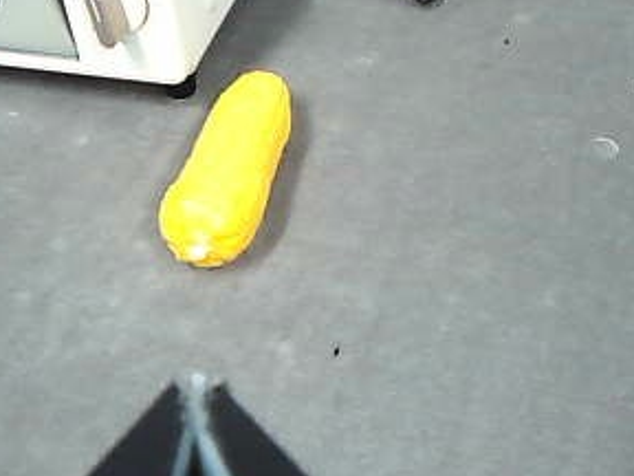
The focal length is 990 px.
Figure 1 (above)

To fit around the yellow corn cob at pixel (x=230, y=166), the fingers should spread 1.7 inches.
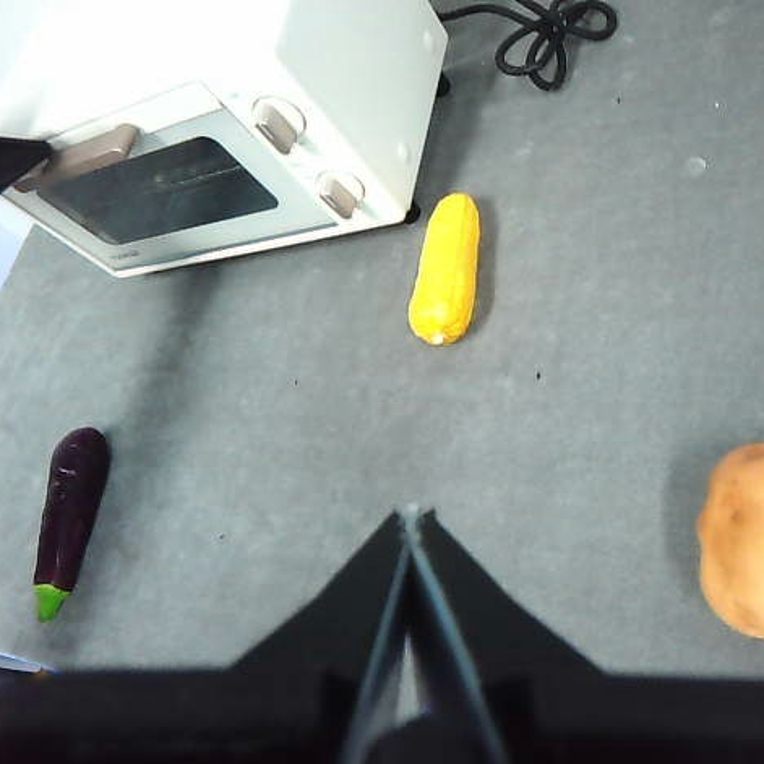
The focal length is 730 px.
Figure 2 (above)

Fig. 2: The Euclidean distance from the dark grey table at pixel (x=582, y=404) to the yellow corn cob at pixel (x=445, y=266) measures 5.7 inches.
